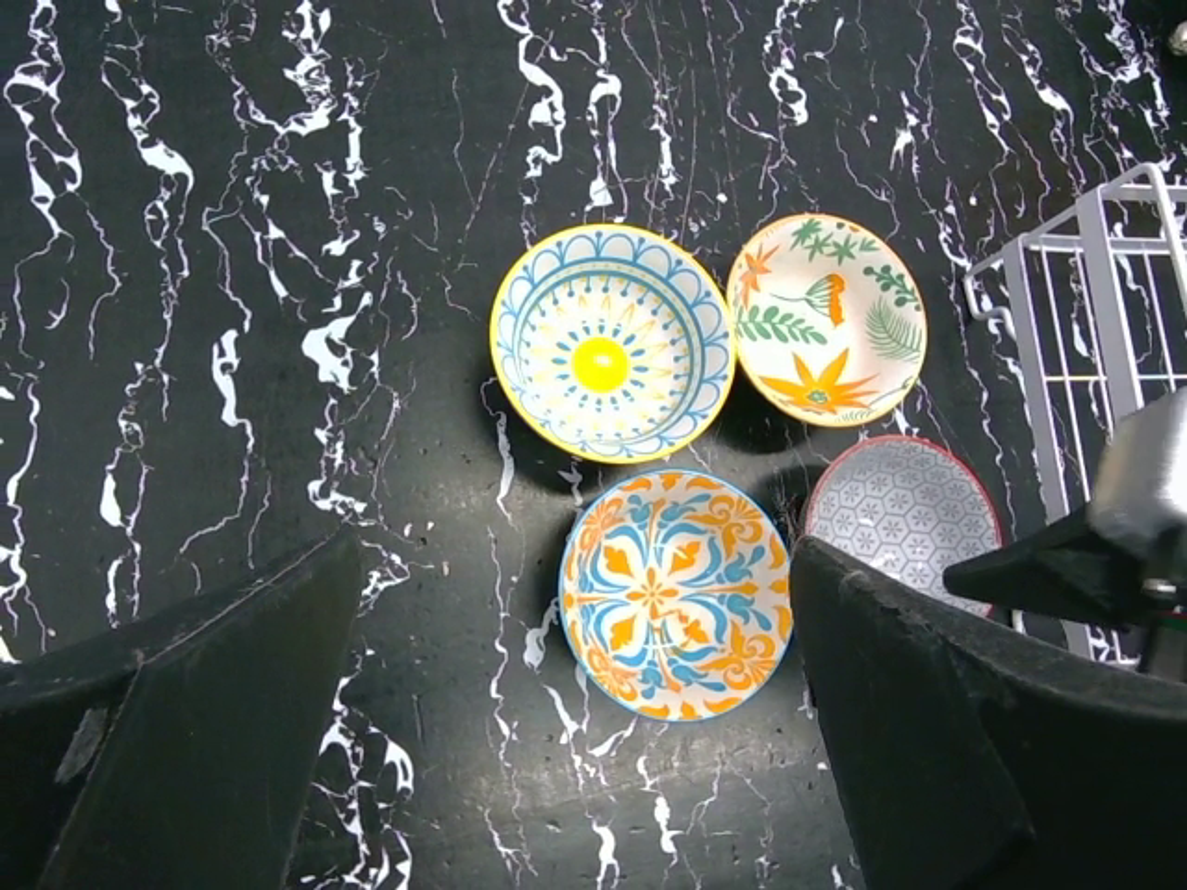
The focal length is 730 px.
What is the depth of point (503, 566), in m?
0.39
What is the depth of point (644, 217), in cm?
44.6
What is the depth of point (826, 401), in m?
0.42
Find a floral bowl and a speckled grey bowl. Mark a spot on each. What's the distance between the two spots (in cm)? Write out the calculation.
Floral bowl: pixel (829, 323), depth ≈ 44.5 cm
Speckled grey bowl: pixel (896, 501), depth ≈ 42.6 cm
Gap in the image plane ≈ 11.3 cm
Depth gap = 44.5 - 42.6 = 1.9 cm
Distance = sqrt(gap in the image plane^2 + depth gap^2) = sqrt(11.3^2 + 1.9^2) = 11.5 cm
